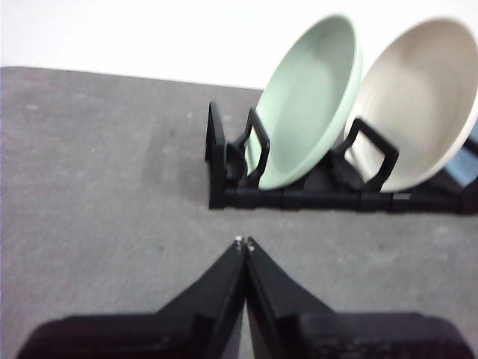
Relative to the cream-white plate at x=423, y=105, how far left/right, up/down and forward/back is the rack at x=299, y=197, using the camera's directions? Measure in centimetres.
left: 15.0 / down: 10.9 / back: 2.8
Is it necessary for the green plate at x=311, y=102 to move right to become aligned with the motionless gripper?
No.
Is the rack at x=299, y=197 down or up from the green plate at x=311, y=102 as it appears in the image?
down
